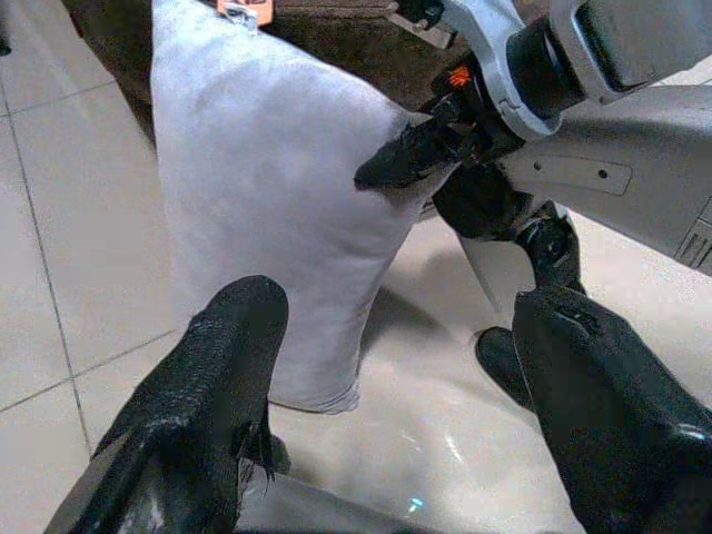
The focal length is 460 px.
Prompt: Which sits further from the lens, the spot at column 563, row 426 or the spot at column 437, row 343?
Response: The spot at column 437, row 343

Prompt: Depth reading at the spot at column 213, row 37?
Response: 33.2 cm

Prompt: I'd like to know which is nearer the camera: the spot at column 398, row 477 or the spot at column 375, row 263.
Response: The spot at column 375, row 263

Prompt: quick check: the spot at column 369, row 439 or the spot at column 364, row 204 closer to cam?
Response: The spot at column 364, row 204

